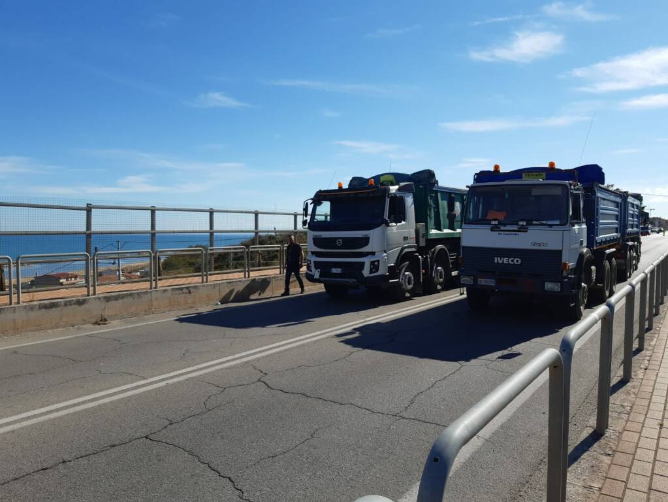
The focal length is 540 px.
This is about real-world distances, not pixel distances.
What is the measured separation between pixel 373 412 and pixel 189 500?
2206mm

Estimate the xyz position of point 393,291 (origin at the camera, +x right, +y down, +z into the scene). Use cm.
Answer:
(149, 101, 1351)

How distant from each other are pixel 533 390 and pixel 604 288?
744cm

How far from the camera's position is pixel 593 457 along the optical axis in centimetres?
426

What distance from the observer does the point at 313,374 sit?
681cm

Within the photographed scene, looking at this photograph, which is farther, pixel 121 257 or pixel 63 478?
pixel 121 257

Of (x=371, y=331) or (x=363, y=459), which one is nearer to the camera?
(x=363, y=459)

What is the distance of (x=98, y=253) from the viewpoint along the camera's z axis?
12023 millimetres

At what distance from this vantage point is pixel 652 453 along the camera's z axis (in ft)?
13.9

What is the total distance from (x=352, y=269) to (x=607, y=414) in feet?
28.4

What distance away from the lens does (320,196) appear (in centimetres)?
1401

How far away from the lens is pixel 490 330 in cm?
970

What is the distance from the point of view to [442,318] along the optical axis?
429 inches

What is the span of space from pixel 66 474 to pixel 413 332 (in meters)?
6.41

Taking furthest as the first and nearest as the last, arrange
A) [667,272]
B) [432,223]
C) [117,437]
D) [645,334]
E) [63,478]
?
[432,223], [667,272], [645,334], [117,437], [63,478]

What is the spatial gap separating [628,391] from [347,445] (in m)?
3.31

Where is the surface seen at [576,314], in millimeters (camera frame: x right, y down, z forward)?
(4655, 1207, 10312)

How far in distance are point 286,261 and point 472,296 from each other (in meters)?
7.01

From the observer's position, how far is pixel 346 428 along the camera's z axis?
4.97 m

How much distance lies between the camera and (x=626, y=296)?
575 centimetres

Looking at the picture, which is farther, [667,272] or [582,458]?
[667,272]

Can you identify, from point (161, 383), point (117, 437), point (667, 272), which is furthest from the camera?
point (667, 272)

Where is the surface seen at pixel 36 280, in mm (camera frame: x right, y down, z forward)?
(-6094, 596, 11039)
